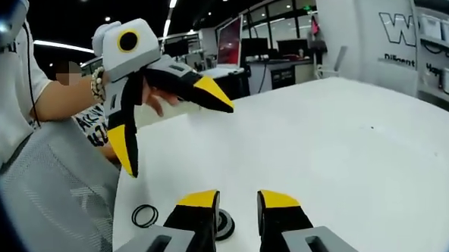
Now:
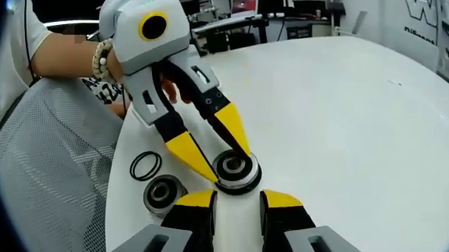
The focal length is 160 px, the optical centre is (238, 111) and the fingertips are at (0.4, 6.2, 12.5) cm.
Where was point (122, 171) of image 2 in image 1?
[125, 218]
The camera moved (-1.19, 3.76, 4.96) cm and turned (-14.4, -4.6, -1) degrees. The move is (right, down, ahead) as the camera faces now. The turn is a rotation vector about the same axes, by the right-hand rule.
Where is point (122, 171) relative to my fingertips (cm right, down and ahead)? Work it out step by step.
Match in image 1: (125, 218)
Lens distortion: too large to triangulate
Estimated depth ≈ 15.7 cm
Right of the camera ≈ -15.0 cm
Down from the camera ≈ 7.7 cm
Offset = (right, down, depth) − fingertips = (-15.0, 7.7, 15.7) − (0.4, 6.2, 12.5) = (-15.4, 1.5, 3.2) cm
Between the fingers? no
